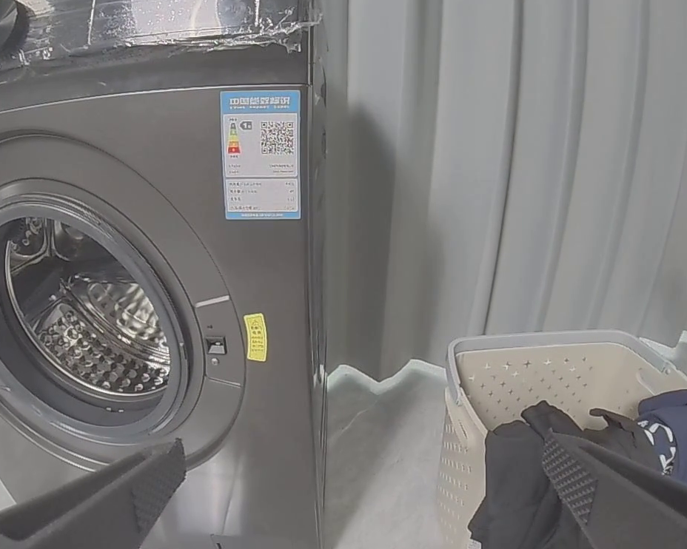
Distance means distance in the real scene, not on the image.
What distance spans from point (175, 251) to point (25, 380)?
0.34 m

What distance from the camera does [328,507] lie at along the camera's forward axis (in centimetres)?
69.8

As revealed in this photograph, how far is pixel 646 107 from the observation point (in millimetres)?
826

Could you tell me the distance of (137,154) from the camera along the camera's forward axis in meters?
0.31

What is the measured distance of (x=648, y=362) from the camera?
1.827 feet

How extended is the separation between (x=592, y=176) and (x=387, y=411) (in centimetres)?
82.3

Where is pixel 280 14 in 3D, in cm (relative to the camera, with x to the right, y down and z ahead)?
(-5.0, -20.3, 26.2)

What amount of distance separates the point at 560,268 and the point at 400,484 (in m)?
0.73

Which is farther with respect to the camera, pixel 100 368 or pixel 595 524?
pixel 100 368

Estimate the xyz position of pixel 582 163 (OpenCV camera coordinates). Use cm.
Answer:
(63.7, -28.9, 89.4)

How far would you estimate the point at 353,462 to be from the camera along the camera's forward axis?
80.4 centimetres

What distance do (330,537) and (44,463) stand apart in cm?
50.2

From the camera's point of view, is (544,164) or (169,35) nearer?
(169,35)

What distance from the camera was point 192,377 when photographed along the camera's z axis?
41.2cm

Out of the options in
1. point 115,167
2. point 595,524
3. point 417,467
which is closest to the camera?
point 595,524

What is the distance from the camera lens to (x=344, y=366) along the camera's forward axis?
3.563 ft

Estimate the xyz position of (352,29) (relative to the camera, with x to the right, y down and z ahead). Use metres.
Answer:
(0.018, -0.554, 0.776)

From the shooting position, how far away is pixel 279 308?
0.37 meters

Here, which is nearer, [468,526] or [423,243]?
[468,526]

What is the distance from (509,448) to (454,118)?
735 millimetres

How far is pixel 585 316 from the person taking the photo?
1.01 meters

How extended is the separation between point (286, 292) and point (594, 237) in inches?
37.18

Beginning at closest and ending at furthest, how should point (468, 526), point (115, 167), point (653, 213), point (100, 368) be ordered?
point (115, 167), point (468, 526), point (100, 368), point (653, 213)
